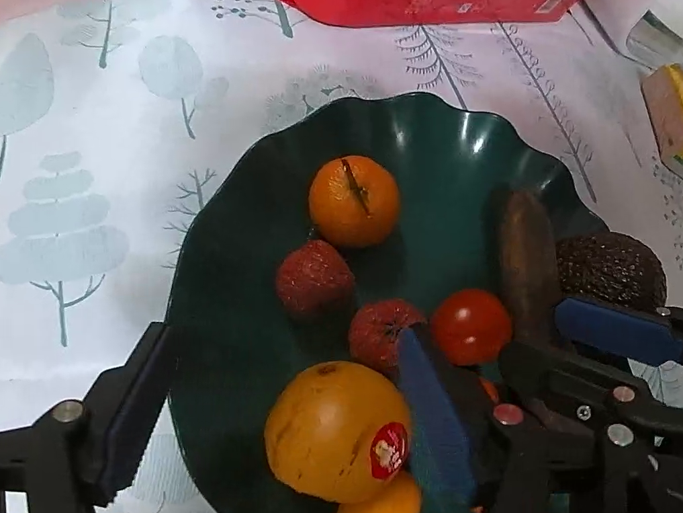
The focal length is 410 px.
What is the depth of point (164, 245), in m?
0.184
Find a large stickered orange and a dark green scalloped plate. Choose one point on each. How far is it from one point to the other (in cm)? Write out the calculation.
Large stickered orange: at (354, 202), depth ≈ 16.2 cm
Dark green scalloped plate: at (454, 163), depth ≈ 20.0 cm
Offset in the image plane ≈ 6.5 cm
Depth offset = 20.0 - 16.2 = 3.8 cm
Distance = sqrt(offset in the image plane^2 + depth offset^2) = sqrt(6.5^2 + 3.8^2) = 7.5 cm
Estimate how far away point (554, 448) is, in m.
0.063
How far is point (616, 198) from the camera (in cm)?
22.7
